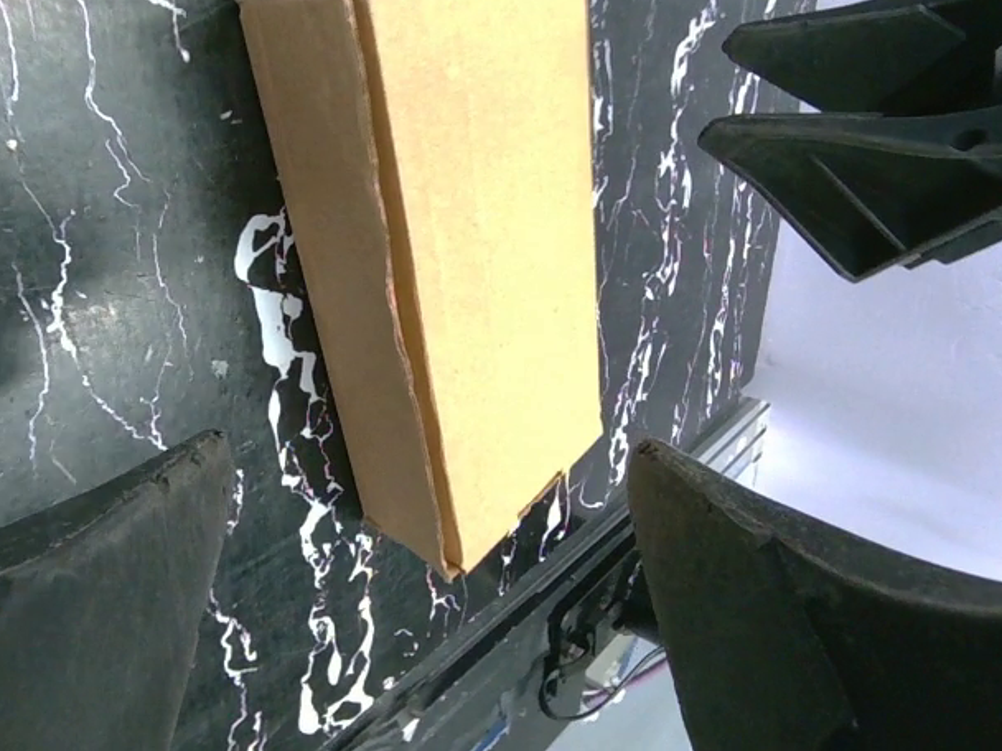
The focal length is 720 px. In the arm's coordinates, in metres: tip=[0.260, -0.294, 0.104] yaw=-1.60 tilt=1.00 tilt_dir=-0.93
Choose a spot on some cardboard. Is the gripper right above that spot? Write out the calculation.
Cardboard: pixel (419, 60)
Going straight down, the gripper lands at: (196, 365)
Gap right in the image: about 0.033 m
Gap up in the image: about 0.079 m
Image right, in the arm's axes = (cos(yaw), sin(yaw)) = (cos(-1.60), sin(-1.60)) = (-0.029, -1.000)
Image up, in the arm's axes = (-sin(yaw), cos(yaw)) = (1.000, -0.029)
Move = gap right * image right + gap up * image up = 0.033 * (-0.029, -1.000) + 0.079 * (1.000, -0.029) = (0.078, -0.035) m
Goal = tip + move = (0.260, -0.294) + (0.078, -0.035) = (0.338, -0.329) m
Distance to move = sqrt(0.078^2 + (-0.035)^2) = 0.085 m
Lined up (within 0.02 m)? 0.085 >= 0.02, so no
